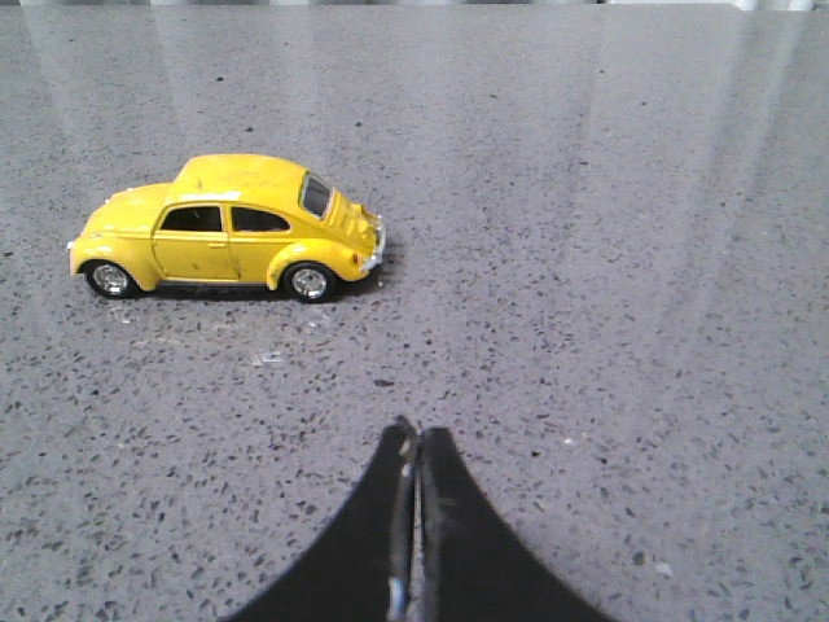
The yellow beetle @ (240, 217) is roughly 4.8 cm across.
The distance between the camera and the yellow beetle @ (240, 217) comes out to 21.5 cm.
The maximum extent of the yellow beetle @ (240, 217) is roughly 10.7 cm.
